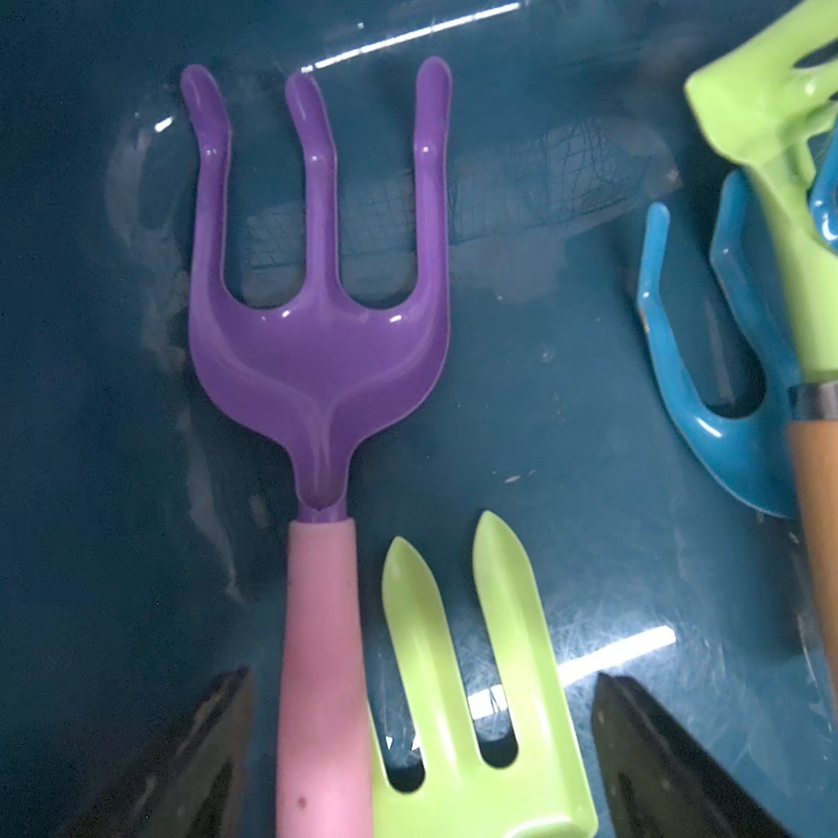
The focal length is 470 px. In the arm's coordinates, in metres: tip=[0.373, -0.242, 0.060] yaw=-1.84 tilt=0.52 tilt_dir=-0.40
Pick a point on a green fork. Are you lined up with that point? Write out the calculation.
Green fork: at (487, 801)
Spot straight below the gripper: (409, 625)
Error right in the image ≈ 0.021 m
Error up in the image ≈ -0.045 m
Image right, in the arm's axes = (cos(yaw), sin(yaw)) = (cos(-1.84), sin(-1.84)) = (-0.266, -0.964)
Image up, in the arm's axes = (-sin(yaw), cos(yaw)) = (0.964, -0.266)
Move = error right × image right + error up × image up = 0.021 × (-0.266, -0.964) + (-0.045) × (0.964, -0.266) = (-0.049, -0.008) m
New position = tip + move = (0.373, -0.242) + (-0.049, -0.008) = (0.324, -0.250) m
Length of the move = √((-0.049)² + (-0.008)²) = 0.050 m
Lined up (within 0.02 m)? 0.050 ≥ 0.02, so no
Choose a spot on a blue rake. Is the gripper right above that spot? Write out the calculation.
Blue rake: at (737, 454)
Spot straight below the gripper: (409, 625)
Error right in the image ≈ 0.094 m
Error up in the image ≈ 0.044 m
Image right, in the arm's axes = (cos(yaw), sin(yaw)) = (cos(-1.84), sin(-1.84)) = (-0.266, -0.964)
Image up, in the arm's axes = (-sin(yaw), cos(yaw)) = (0.964, -0.266)
Move = error right × image right + error up × image up = 0.094 × (-0.266, -0.964) + 0.044 × (0.964, -0.266) = (0.017, -0.102) m
New position = tip + move = (0.373, -0.242) + (0.017, -0.102) = (0.390, -0.344) m
Length of the move = √(0.017² + (-0.102)²) = 0.103 m
Lined up (within 0.02 m)? 0.103 ≥ 0.02, so no
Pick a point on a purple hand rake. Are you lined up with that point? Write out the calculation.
Purple hand rake: at (319, 291)
Spot straight below the gripper: (409, 625)
Error right in the image ≈ -0.025 m
Error up in the image ≈ 0.086 m
Image right, in the arm's axes = (cos(yaw), sin(yaw)) = (cos(-1.84), sin(-1.84)) = (-0.266, -0.964)
Image up, in the arm's axes = (-sin(yaw), cos(yaw)) = (0.964, -0.266)
Move = error right × image right + error up × image up = -0.025 × (-0.266, -0.964) + 0.086 × (0.964, -0.266) = (0.090, 0.001) m
New position = tip + move = (0.373, -0.242) + (0.090, 0.001) = (0.463, -0.241) m
Length of the move = √(0.090² + 0.001²) = 0.090 m
Lined up (within 0.02 m)? 0.090 ≥ 0.02, so no
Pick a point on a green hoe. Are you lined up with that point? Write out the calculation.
Green hoe: at (817, 291)
Spot straight below the gripper: (409, 625)
Error right in the image ≈ 0.093 m
Error up in the image ≈ 0.081 m
Image right, in the arm's axes = (cos(yaw), sin(yaw)) = (cos(-1.84), sin(-1.84)) = (-0.266, -0.964)
Image up, in the arm's axes = (-sin(yaw), cos(yaw)) = (0.964, -0.266)
Move = error right × image right + error up × image up = 0.093 × (-0.266, -0.964) + 0.081 × (0.964, -0.266) = (0.053, -0.111) m
New position = tip + move = (0.373, -0.242) + (0.053, -0.111) = (0.426, -0.353) m
Length of the move = √(0.053² + (-0.111)²) = 0.123 m
Lined up (within 0.02 m)? 0.123 ≥ 0.02, so no
